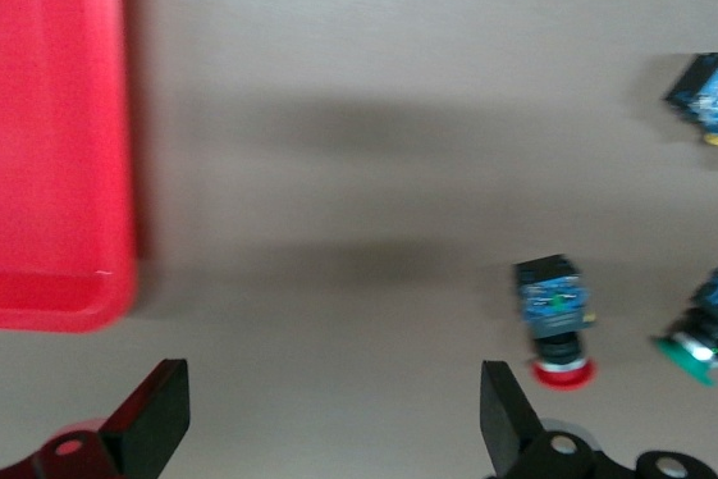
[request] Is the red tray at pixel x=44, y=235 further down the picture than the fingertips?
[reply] No
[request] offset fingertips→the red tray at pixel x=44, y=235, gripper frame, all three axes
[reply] Left: 190 millimetres, up: 18 millimetres and forward: 142 millimetres
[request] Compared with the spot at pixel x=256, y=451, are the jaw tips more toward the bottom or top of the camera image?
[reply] Top
